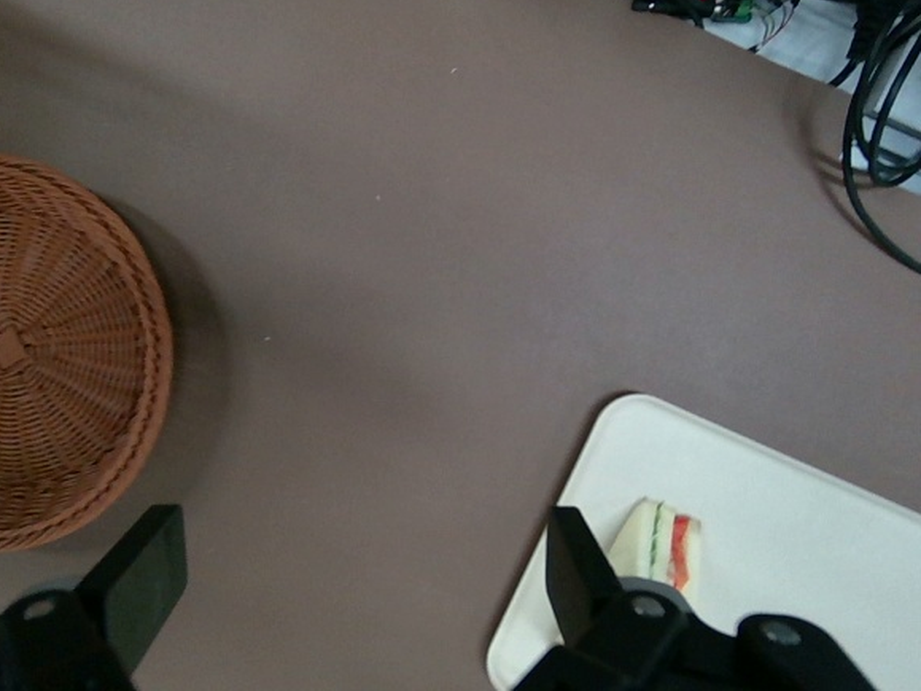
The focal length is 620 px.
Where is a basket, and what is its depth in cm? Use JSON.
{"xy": [16, 351], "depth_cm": 48.6}
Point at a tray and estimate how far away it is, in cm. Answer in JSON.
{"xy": [794, 516], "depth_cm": 48.1}
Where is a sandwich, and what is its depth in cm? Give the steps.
Location: (665, 540)
Opposite edges: (617, 532), (698, 556)
Size in pixels = sqrt((698 - 617)**2 + (556 - 532)**2) = 84 px
True size ~ 6.2 cm
Depth = focal length * true size / size in pixels = 620 * 6.2 / 84 = 45.8 cm
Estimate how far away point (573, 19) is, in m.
0.476
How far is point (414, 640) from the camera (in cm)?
49.9
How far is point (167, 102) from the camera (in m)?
0.489
